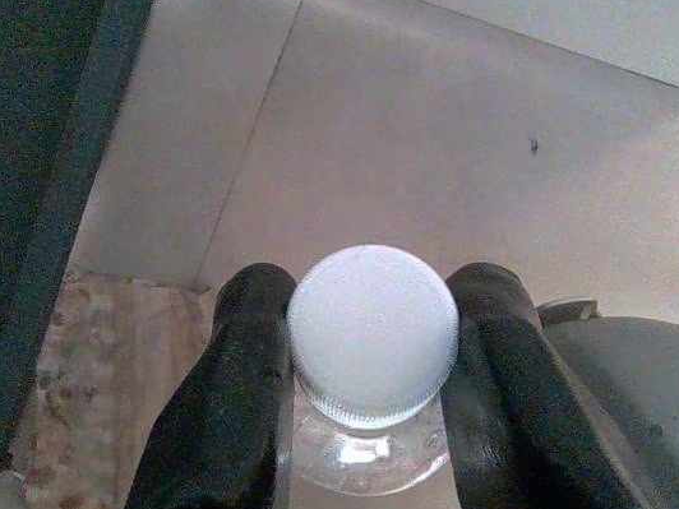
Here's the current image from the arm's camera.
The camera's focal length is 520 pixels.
From where this photo was taken, how far away is pixel <67, 329> (inches)? Answer in a sentence. It's roughly 30.9 in from the lens.
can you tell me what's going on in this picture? two dark gripper fingers are holding a clear container with a white lid above a pale surface, with a dark edge on the left and a patchy brownish area at the lower left.
Please tell me the depth of the white-capped bottle at <373, 331> as seen from the camera. Answer in inches. Tell me briefly. 3.2 in from the camera.
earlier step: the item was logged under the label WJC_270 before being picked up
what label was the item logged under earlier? WJC_270
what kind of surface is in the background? a plain, pale greyish surface
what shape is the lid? it's round with a ridged edge.
